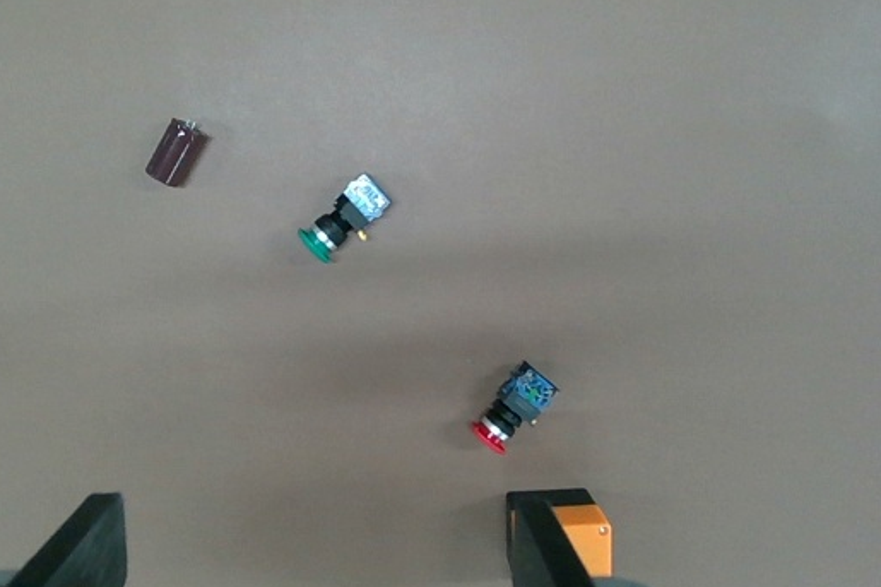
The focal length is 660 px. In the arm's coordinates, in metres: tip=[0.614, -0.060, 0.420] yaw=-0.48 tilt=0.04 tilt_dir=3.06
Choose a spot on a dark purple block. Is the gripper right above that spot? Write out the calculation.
Dark purple block: at (183, 141)
Where the gripper would land: (367, 277)
Offset right in the image ~ -0.148 m
Offset up in the image ~ 0.118 m
Image right, in the arm's axes = (cos(yaw), sin(yaw)) = (cos(-0.48), sin(-0.48)) = (0.887, -0.462)
Image up, in the arm's axes = (-sin(yaw), cos(yaw)) = (0.462, 0.887)
Move = offset right * image right + offset up * image up = -0.148 * (0.887, -0.462) + 0.118 * (0.462, 0.887) = (-0.077, 0.173) m
Goal = tip + move = (0.614, -0.060) + (-0.077, 0.173) = (0.537, 0.113) m
Distance to move = sqrt((-0.077)**2 + 0.173**2) = 0.189 m
Lined up (within 0.02 m)? 0.189 >= 0.02, so no
